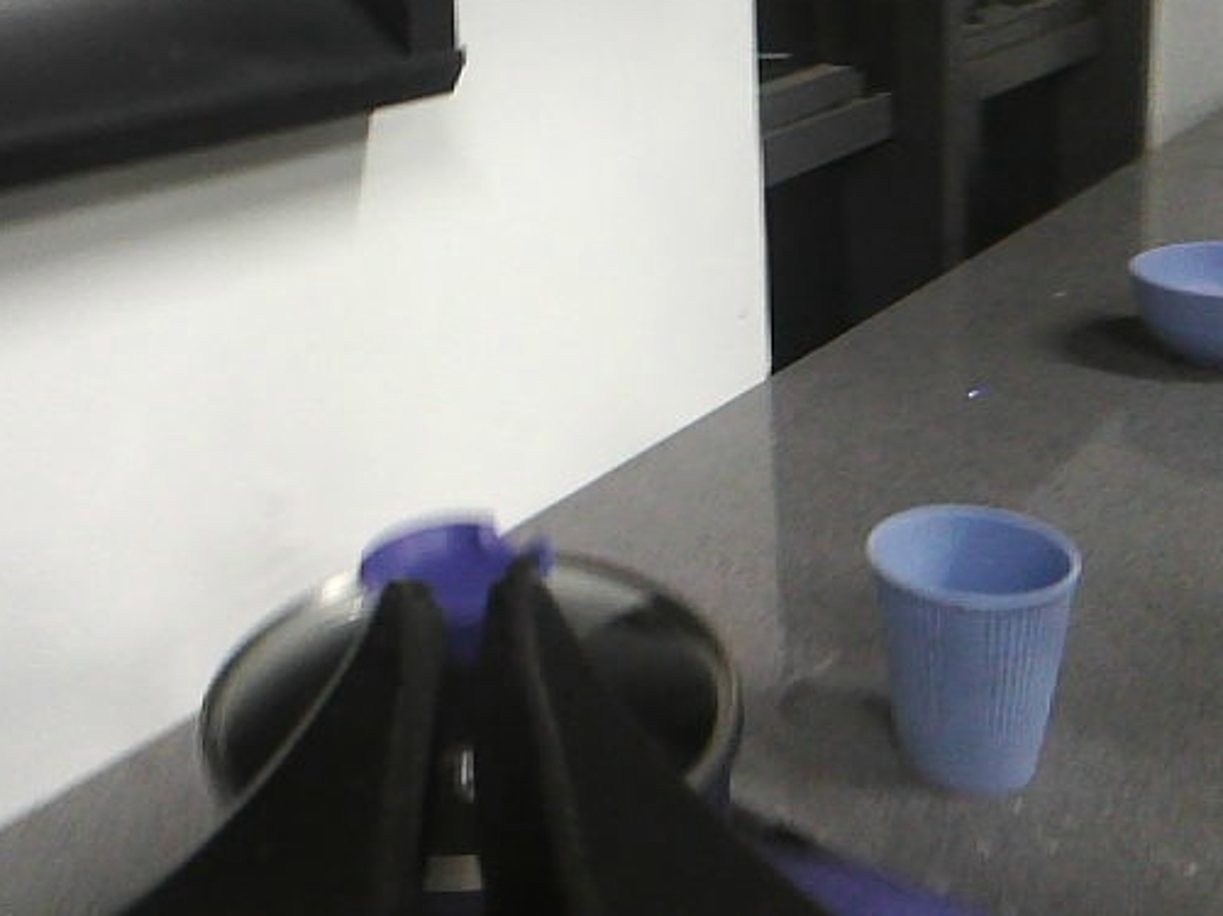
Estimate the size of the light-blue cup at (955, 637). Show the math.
True span ≈ 12.4 cm
Edges: (926, 777), (984, 508)
Apparent span = sqrt((984 - 926)^2 + (777 - 508)^2) = 275 px
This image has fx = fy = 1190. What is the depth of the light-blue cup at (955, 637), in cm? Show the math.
Depth = focal length * true span / apparent span = 1190 * 12.4 / 275 = 53.7 cm
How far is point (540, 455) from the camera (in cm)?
80.7
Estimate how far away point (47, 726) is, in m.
0.586
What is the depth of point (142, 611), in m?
0.614
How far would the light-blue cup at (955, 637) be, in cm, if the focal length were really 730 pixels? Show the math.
Depth = focal length * true span / apparent span = 730 * 12.4 / 275 = 32.9 cm
